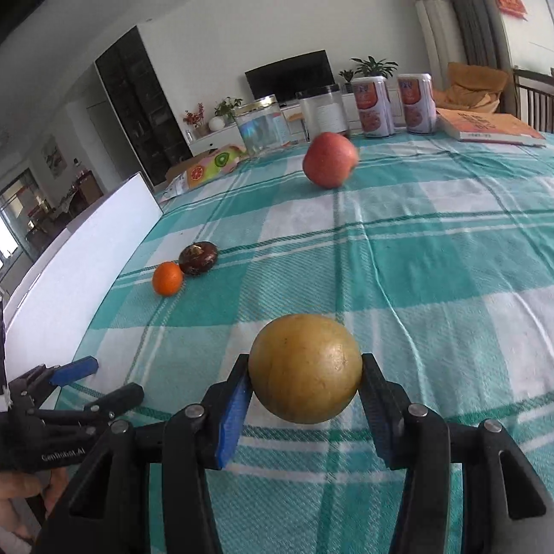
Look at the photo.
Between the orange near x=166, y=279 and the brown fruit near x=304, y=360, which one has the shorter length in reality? orange
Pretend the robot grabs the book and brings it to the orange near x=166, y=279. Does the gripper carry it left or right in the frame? left
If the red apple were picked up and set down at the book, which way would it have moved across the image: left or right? right
